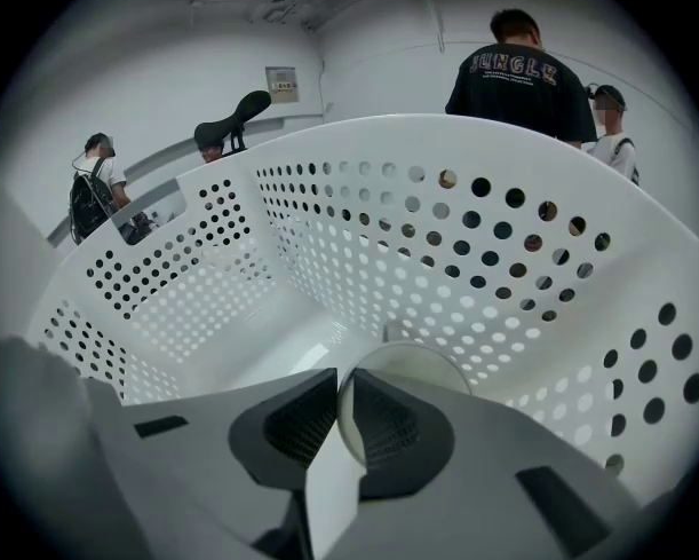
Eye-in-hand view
The nearer to the camera, of point (414, 156) and point (252, 219), is point (414, 156).
The nearer to the camera, of point (246, 164) and point (406, 158), is point (406, 158).
The nearer to the camera, of point (422, 137) and point (246, 208), is point (422, 137).
The depth at point (220, 192) is 159 millimetres.
The straight-line distance between point (246, 164) and point (246, 208) is 54 millimetres.
